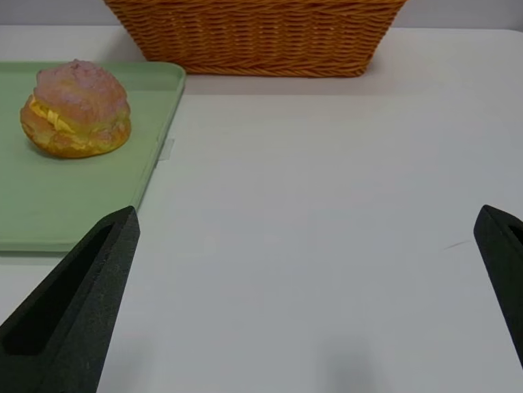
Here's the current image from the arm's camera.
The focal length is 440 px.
Of left or right, which half of the picture contains the round bun? left
Which side of centre would the round bun appear on in a copy of this photo wrongly mirrored left-to-right once, left or right? right
